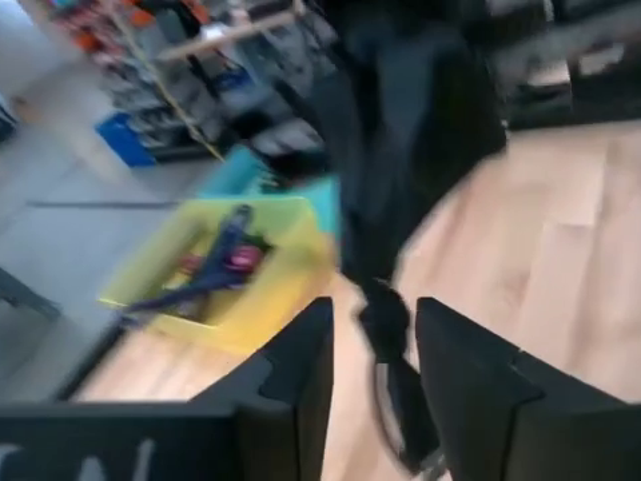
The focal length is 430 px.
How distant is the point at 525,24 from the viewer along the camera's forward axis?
0.146 metres

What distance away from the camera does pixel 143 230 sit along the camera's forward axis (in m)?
2.996

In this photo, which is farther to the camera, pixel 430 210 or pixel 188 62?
pixel 188 62

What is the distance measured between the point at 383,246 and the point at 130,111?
3.780 m

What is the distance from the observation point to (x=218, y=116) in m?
3.202

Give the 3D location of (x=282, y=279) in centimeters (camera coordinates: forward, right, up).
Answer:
(46.7, -4.0, -4.2)

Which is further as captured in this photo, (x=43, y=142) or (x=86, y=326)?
(x=43, y=142)

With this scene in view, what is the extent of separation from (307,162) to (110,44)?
3435 mm

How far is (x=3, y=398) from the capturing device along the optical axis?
2.237 metres

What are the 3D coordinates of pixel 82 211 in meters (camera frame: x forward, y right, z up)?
(3.754, -2.027, 0.244)

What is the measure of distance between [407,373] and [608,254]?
1.008 feet

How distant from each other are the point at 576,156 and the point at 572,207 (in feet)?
0.270

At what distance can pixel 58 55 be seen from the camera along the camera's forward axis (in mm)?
5849

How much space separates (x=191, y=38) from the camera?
2570mm

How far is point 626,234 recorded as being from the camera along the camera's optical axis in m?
0.364

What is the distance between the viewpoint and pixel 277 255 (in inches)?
17.93

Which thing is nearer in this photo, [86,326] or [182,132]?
[86,326]
